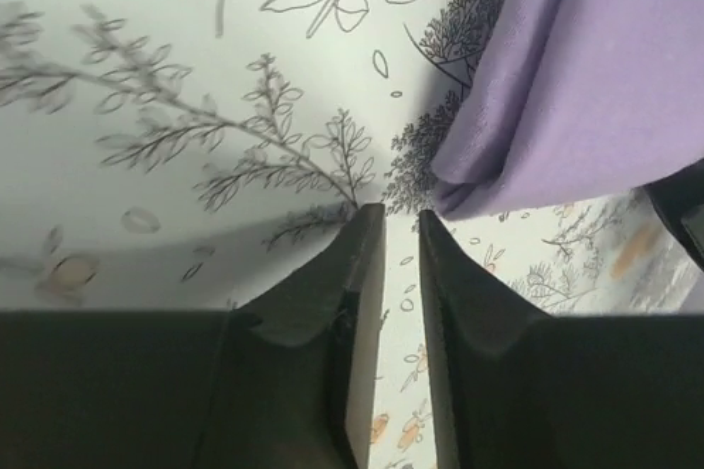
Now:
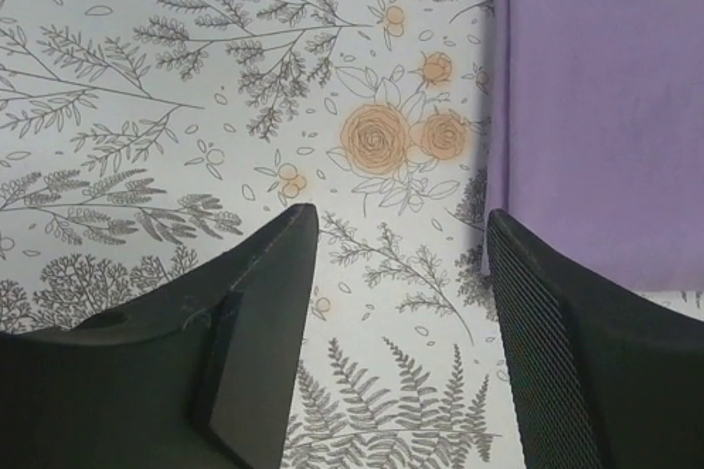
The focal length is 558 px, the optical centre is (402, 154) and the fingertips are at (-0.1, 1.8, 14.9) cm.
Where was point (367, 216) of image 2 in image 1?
[226, 33]
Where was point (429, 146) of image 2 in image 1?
out of view
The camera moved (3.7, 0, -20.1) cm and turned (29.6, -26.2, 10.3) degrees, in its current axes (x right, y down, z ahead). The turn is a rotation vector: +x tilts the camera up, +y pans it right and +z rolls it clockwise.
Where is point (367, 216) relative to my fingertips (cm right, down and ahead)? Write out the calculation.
Match in image 1: (226, 33)
Lens distortion: small
Corrected for the turn = (226, 33) rotated by (-29.6, 26.2, -10.3) degrees = (499, 341)
Parallax in x = 499 − 367 = 132 px
Pixels from centre = 499 − 402 = 97 px
Depth = (focal length × move right − pixels from centre × move ahead) / parallax = (558 × 3.7 − 97 × (-20.1)) / 132 = (2064.6 − (-1949.7)) / 132 = 4014.3 / 132 = 30.4 cm
Right of the camera = (x − centre x) × depth / focal length = (367 − 402) × 30.4 / 558 = -1.9 cm
Down from the camera = (y − centre y) × depth / focal length = (216 − 154) × 30.4 / 558 = 3.4 cm
Offset = (right, down, depth) − fingertips = (-1.9, 3.4, 30.4) − (-0.1, 1.8, 14.9) = (-1.8, 1.6, 15.5) cm
Between the fingers? no
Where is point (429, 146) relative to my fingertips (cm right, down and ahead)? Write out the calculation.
Match in image 1: out of view, so can't triangulate
Estimated depth ≈ 31.8 cm
Right of the camera = (x − centre x) × depth / focal length = (429 − 402) × 31.8 / 558 = 1.5 cm
Down from the camera = (y − centre y) × depth / focal length = (146 − 154) × 31.8 / 558 = -0.5 cm
Offset = (right, down, depth) − fingertips = (1.5, -0.5, 31.8) − (-0.1, 1.8, 14.9) = (1.6, -2.3, 16.9) cm
Between the fingers? no
